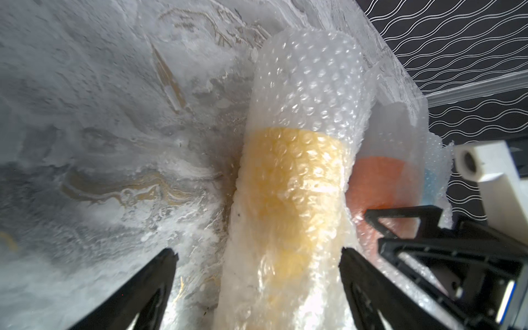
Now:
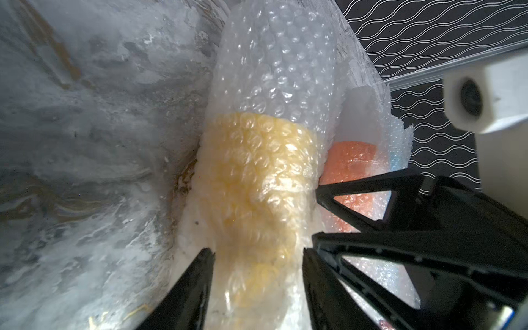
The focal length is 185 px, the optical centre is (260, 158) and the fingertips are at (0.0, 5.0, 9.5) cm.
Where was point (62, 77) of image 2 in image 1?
[175, 106]
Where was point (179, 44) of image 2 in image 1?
[244, 77]
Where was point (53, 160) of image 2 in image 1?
[168, 161]
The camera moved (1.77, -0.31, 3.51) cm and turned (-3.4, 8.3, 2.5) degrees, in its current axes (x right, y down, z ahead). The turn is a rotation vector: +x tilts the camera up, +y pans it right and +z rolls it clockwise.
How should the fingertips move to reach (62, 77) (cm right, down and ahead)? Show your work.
In image 1: (175, 106)
Lens distortion: small
Without the rotation = (175, 106) rotated by (3.4, -8.3, -2.5) degrees = (135, 94)
Parallax in x = 135 - 62 = 73 px
Pixels from centre = 135 - 260 = -125 px
Depth = (focal length · move right - pixels from centre · move ahead) / parallax = (185 · 1.77 - (-125) · 3.51) / 73 = (327.45 - (-438.75)) / 73 = 766.2 / 73 = 10.5 cm
Right of the camera ≈ -11.3 cm
Down from the camera ≈ -4.3 cm
Offset = (right, down, depth) - fingertips = (-11.3, -4.3, 10.5) - (0.0, 5.0, 9.5) = (-11.3, -9.3, 1.0) cm
Between the fingers? no
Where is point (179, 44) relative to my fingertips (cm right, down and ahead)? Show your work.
In image 1: (244, 77)
Lens distortion: small
Without the rotation = (244, 77) rotated by (3.4, -8.3, -2.5) degrees = (212, 63)
Parallax in x = 212 - 179 = 33 px
Pixels from centre = 212 - 260 = -48 px
Depth = (focal length · move right - pixels from centre · move ahead) / parallax = (185 · 1.77 - (-48) · 3.51) / 33 = (327.45 - (-168.48)) / 33 = 495.93 / 33 = 15.0 cm
Right of the camera ≈ -6.6 cm
Down from the camera ≈ -8.6 cm
Offset = (right, down, depth) - fingertips = (-6.6, -8.6, 15.0) - (0.0, 5.0, 9.5) = (-6.6, -13.6, 5.5) cm
Between the fingers? no
